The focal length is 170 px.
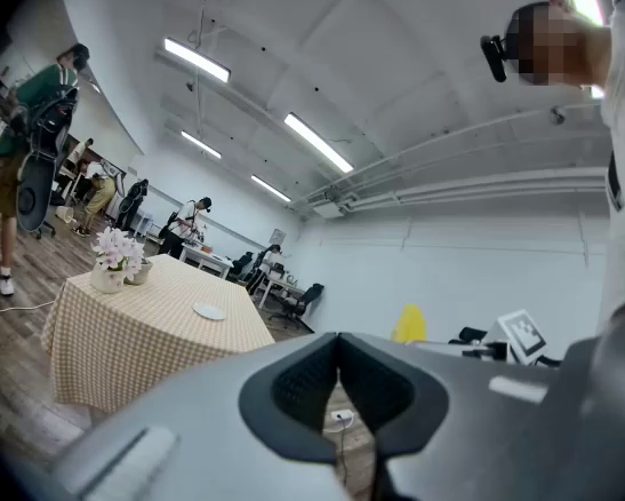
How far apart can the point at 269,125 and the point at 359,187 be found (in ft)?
7.326

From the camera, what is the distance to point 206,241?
493.4cm

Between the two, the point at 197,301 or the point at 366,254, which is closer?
the point at 197,301

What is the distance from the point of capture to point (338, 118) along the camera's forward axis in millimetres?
2422

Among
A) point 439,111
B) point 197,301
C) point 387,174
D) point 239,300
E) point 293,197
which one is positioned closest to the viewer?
point 197,301

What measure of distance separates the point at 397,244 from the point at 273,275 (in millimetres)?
3003

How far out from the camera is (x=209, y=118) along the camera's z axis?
328.5 cm

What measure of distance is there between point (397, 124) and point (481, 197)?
1.644 m

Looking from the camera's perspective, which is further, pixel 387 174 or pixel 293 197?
pixel 293 197

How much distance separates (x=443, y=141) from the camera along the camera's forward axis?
1859 mm

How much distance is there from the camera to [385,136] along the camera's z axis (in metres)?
2.367

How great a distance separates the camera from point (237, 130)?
11.559 ft

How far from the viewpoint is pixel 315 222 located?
553.6 cm

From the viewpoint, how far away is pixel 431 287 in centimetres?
192.2

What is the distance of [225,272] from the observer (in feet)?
9.083

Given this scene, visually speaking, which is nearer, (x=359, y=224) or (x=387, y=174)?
(x=387, y=174)

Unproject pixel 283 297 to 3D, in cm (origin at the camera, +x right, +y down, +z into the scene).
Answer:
(-58.6, 96.1, 344.6)

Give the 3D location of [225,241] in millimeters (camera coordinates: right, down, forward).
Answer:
(-2723, -257, 5189)

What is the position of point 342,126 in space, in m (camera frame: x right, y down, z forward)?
(0.466, -2.140, 2.543)

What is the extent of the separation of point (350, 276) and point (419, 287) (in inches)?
55.02

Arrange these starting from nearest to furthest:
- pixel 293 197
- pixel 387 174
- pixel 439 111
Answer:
pixel 439 111
pixel 387 174
pixel 293 197

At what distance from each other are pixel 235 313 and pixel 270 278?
123.15 inches

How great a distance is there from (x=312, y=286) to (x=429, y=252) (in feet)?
8.224
